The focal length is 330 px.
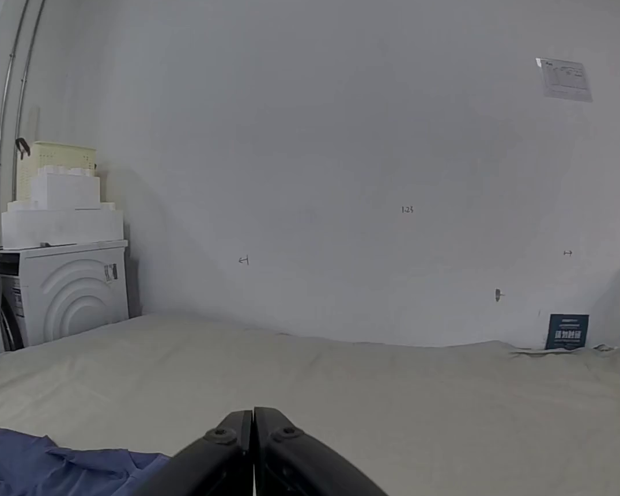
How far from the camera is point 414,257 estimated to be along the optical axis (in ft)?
3.710

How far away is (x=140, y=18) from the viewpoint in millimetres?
1464

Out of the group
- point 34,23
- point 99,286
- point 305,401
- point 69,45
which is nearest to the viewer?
point 305,401

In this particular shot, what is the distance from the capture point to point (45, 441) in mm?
388

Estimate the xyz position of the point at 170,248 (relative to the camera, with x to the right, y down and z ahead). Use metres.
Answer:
(-0.661, -0.005, 1.459)

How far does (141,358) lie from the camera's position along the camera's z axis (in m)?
0.844

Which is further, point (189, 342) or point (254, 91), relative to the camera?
point (254, 91)

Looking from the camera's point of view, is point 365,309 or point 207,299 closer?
point 365,309

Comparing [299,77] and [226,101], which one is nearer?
[299,77]

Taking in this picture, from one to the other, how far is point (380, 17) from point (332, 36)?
21.3 cm

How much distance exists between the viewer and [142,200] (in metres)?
1.503

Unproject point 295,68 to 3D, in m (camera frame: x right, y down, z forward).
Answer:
(-0.039, -0.734, 1.222)

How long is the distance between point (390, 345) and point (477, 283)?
377 mm

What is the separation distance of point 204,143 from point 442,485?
4.765 feet

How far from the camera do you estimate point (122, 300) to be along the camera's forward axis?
1365 mm

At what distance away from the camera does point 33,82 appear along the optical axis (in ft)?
4.737

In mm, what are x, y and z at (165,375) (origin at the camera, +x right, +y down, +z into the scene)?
(-372, 333, 751)

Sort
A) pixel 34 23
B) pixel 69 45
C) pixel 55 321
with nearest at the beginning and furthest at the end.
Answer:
1. pixel 55 321
2. pixel 34 23
3. pixel 69 45

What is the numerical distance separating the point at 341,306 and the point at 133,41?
1.840 meters

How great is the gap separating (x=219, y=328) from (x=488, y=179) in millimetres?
1134

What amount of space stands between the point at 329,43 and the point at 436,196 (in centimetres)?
73.1

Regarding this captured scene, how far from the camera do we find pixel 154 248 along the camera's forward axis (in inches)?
58.68

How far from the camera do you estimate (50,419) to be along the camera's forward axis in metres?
0.460
